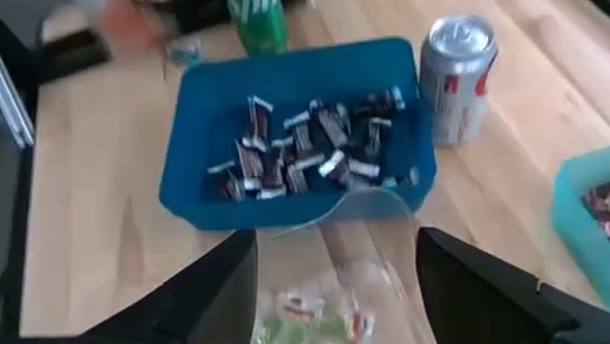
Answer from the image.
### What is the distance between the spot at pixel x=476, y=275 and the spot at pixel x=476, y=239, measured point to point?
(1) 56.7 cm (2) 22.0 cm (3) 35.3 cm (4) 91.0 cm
3

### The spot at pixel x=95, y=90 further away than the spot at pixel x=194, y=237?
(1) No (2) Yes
2

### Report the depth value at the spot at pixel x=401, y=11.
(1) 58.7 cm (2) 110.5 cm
1

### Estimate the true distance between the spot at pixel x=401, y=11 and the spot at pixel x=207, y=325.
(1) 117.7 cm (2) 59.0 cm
2

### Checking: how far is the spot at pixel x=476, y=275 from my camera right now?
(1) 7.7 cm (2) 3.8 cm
1

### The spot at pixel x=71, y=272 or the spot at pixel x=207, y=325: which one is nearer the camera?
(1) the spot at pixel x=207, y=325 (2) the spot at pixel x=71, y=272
1

